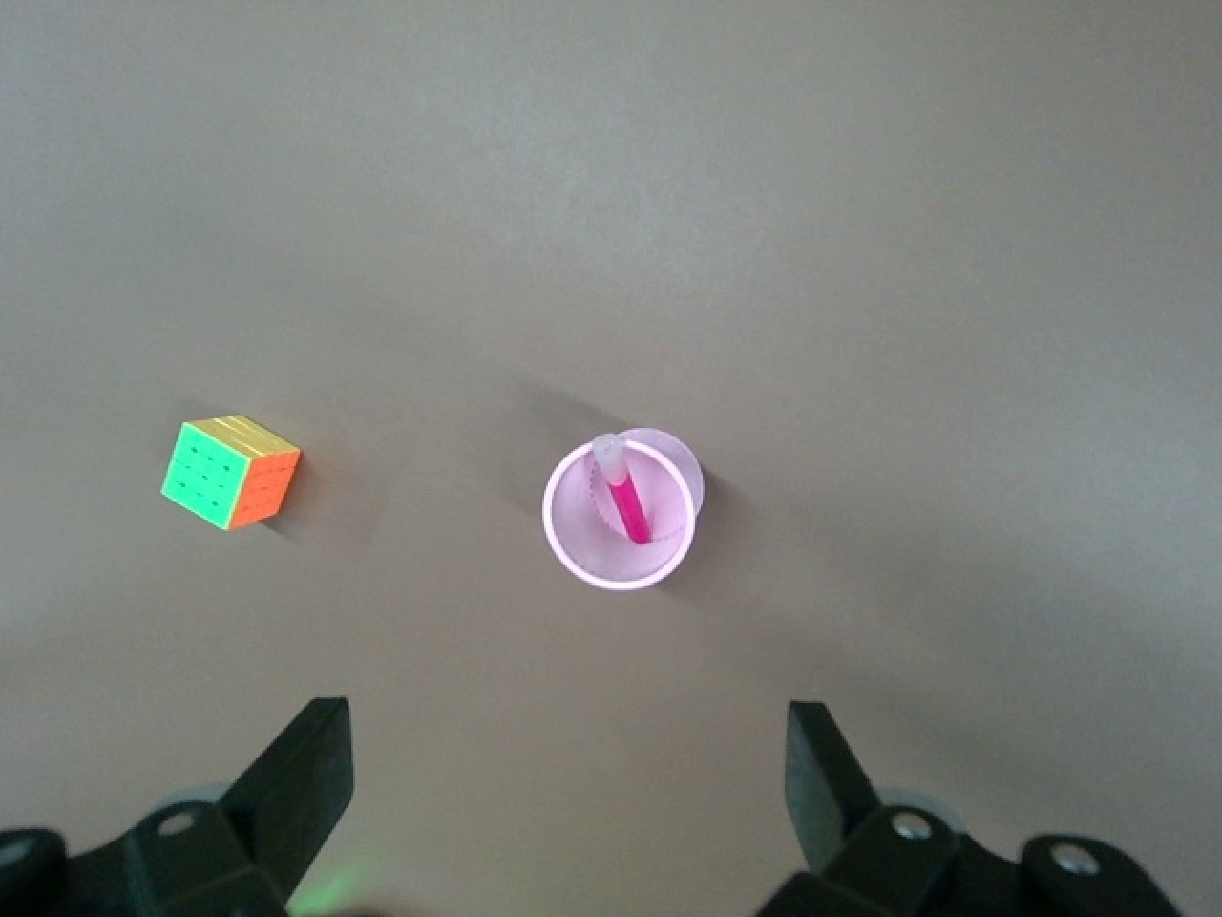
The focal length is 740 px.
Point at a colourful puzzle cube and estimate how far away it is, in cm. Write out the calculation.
Location: (231, 472)
Edges: (209, 522), (251, 421)
Apparent span = √((251 - 209)² + (522 - 421)²) = 109 px
Actual span ≈ 8.3 cm
Depth = focal length × actual span / apparent span = 740 × 8.3 / 109 = 56.3 cm
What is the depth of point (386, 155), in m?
0.53
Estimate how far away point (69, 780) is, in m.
0.68
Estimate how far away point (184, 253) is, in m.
0.57
